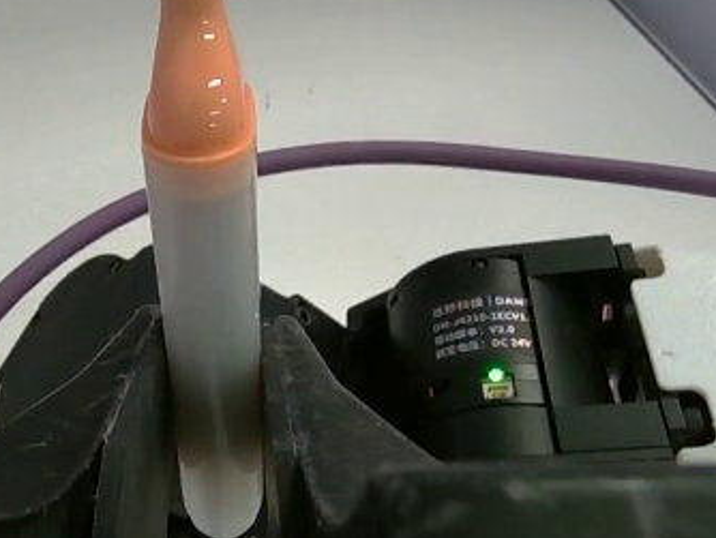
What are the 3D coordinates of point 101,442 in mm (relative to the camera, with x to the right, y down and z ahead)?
(-27, 18, 85)

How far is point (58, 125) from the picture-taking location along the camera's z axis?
54.2 cm

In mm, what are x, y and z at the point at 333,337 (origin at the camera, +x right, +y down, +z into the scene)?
(-8, 20, 249)

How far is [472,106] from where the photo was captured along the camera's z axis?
28.15 inches

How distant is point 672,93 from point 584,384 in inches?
27.53

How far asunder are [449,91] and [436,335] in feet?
1.721

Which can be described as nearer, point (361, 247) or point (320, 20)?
point (361, 247)

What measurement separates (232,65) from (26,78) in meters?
0.518

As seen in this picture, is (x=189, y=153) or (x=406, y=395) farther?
(x=406, y=395)

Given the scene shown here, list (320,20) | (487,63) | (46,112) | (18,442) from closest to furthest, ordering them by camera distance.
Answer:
(18,442), (46,112), (320,20), (487,63)

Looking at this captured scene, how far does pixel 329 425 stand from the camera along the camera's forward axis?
0.305 ft

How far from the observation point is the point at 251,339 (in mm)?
123

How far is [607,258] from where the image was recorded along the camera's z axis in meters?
0.228

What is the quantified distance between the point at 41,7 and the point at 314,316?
18.71 inches

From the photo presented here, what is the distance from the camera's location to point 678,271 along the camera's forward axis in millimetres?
225

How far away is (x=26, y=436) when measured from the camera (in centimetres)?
8.4

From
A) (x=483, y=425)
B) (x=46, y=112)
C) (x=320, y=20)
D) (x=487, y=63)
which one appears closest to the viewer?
(x=483, y=425)

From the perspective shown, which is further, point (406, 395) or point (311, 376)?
point (406, 395)

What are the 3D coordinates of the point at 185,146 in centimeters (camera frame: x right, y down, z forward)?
(-2.0, -1.4, 9.7)

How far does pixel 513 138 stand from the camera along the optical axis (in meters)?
0.708

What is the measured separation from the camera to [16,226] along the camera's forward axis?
48.6 cm

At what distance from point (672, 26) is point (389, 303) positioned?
31.64 inches

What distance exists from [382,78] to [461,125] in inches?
2.97
